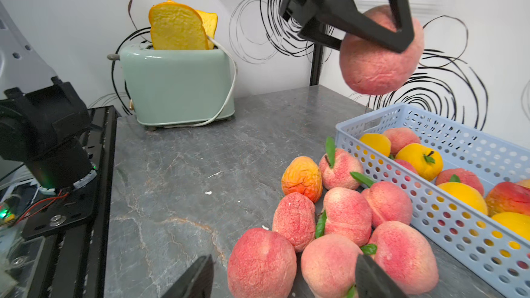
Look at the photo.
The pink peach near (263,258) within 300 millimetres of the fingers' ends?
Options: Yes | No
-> Yes
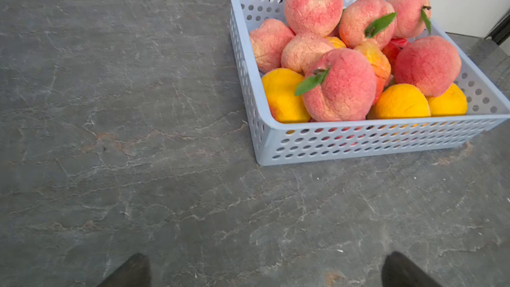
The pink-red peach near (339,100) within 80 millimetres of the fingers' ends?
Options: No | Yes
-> No
